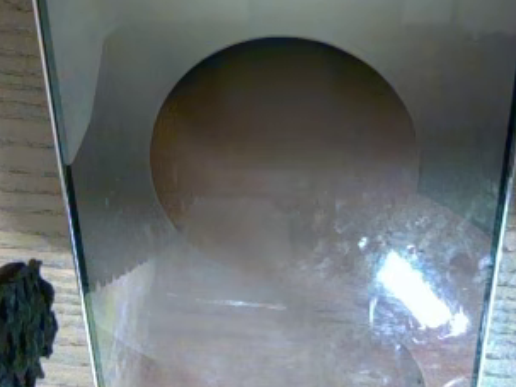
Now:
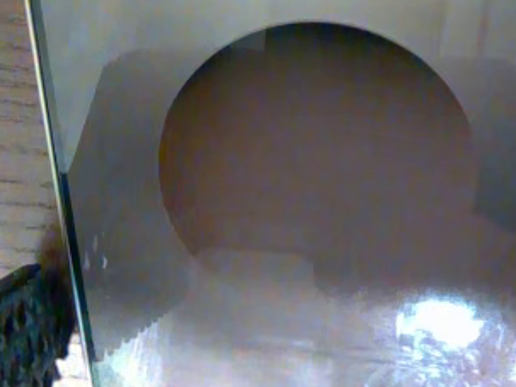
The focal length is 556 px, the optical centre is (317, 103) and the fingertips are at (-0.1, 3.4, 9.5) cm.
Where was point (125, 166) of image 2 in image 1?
[121, 157]
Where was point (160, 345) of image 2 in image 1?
[148, 311]
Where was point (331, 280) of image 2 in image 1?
[299, 253]
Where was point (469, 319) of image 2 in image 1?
[415, 284]
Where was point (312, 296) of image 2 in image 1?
[282, 267]
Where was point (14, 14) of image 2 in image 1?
[23, 27]
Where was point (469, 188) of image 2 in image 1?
[413, 177]
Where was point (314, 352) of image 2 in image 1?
[285, 314]
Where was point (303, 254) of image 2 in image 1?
[276, 230]
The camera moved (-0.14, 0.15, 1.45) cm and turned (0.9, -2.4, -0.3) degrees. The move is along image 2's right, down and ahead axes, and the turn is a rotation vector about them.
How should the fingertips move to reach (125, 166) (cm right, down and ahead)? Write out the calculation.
Same point in image 1: (121, 157)
Lens distortion: small
Corrected for the turn = (121, 157) rotated by (-0.9, 2.4, 0.3) degrees = (146, 164)
Disparity in x = 146 - 125 = 21 px
Pixels from centre = 146 - 317 = -171 px
Depth = (focal length * move right - pixels from centre * move ahead) / disparity = (556 * (-0.14) - (-171) * 1.45) / 21 = (-77.84 - (-247.95)) / 21 = 170.11 / 21 = 8.1 cm
Right of the camera = (x - centre x) * depth / focal length = (125 - 317) * 8.1 / 556 = -2.8 cm
Down from the camera = (y - centre y) * depth / focal length = (166 - 103) * 8.1 / 556 = 0.9 cm
From the fingertips = (right, down, depth) - fingertips = (-2.8, 0.9, 8.1) - (-0.1, 3.4, 9.5) = (-2.7, -2.5, -1.4) cm
Is that point where the fingertips would close? no
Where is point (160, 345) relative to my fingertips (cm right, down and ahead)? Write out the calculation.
Same point in image 1: (148, 311)
Lens distortion: small
Corrected for the turn = (148, 311) rotated by (-0.9, 2.4, 0.3) degrees = (171, 318)
Disparity in y = 318 - 345 = -27 px
Pixels from centre = 318 - 103 = 215 px
Depth = (focal length * move down - pixels from centre * move ahead) / disparity = (556 * 0.15 - 215 * 1.45) / (-27) = (83.4 - 311.75) / (-27) = -228.35 / (-27) = 8.5 cm
Right of the camera = (x - centre x) * depth / focal length = (160 - 317) * 8.5 / 556 = -2.4 cm
Down from the camera = (y - centre y) * depth / focal length = (345 - 103) * 8.5 / 556 = 3.7 cm
From the fingertips = (right, down, depth) - fingertips = (-2.4, 3.7, 8.5) - (-0.1, 3.4, 9.5) = (-2.3, 0.3, -1.0) cm
Is that point where the fingertips would close? maybe
